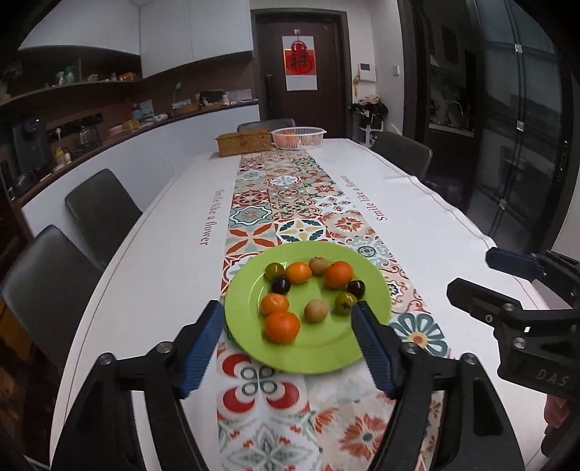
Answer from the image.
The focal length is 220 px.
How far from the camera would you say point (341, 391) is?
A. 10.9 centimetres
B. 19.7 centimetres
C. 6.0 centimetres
B
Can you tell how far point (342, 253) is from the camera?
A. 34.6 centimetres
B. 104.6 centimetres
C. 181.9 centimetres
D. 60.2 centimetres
A
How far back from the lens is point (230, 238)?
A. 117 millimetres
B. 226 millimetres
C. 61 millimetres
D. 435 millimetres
D
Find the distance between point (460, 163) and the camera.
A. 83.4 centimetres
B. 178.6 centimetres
B
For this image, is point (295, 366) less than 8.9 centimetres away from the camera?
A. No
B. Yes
A
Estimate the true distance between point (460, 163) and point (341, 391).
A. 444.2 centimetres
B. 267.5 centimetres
B
